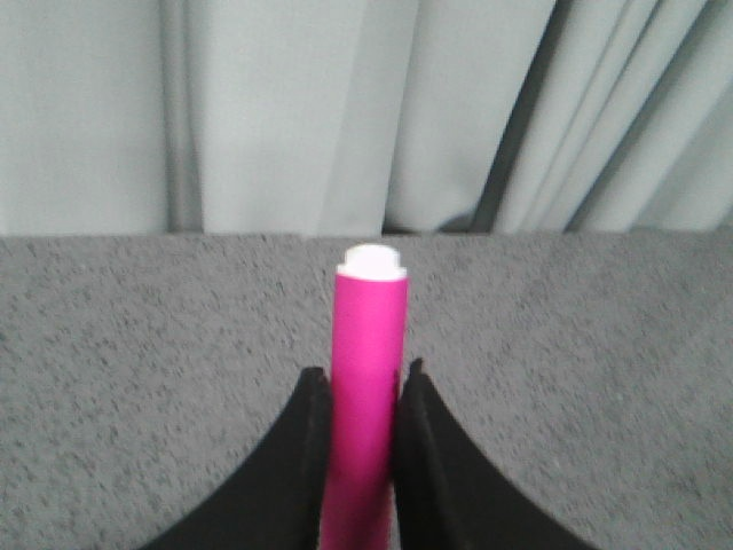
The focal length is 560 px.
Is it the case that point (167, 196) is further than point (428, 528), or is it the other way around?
point (167, 196)

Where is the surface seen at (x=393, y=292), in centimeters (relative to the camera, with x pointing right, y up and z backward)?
(0.5, -0.8, -10.4)

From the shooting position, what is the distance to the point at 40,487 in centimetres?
22.0

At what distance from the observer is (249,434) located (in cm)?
25.9

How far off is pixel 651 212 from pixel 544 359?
0.27 meters

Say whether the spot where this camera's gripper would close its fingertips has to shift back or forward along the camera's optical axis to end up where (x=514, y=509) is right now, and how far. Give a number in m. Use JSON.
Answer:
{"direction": "back", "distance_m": 0.047}

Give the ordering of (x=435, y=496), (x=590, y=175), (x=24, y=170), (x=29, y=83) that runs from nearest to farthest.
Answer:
(x=435, y=496) < (x=29, y=83) < (x=24, y=170) < (x=590, y=175)

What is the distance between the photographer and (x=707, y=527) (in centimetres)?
28.4

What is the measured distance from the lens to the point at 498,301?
0.38 metres

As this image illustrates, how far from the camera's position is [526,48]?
375 mm

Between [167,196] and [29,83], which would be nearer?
[29,83]

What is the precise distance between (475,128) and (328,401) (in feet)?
1.14

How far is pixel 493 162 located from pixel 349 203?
0.15 m

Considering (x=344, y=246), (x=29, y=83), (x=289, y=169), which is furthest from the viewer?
(x=344, y=246)

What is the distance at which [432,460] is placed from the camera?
0.264ft

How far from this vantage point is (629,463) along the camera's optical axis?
0.30 m

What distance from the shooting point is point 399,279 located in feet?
0.34

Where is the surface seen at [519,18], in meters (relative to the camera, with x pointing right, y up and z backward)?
(0.097, 0.148, -0.361)

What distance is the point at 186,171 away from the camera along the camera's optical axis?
34.8 cm

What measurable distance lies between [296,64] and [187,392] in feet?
0.57

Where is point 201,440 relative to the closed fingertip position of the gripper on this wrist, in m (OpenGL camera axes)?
(-0.073, -0.050, -0.135)

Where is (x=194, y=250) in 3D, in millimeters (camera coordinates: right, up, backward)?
(-105, 1, -344)

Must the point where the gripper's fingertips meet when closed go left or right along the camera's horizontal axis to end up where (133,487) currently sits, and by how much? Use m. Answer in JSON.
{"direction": "left", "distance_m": 0.093}

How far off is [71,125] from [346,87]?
0.14 meters

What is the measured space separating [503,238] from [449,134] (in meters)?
0.10

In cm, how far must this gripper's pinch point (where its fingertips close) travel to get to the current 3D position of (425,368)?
20.8
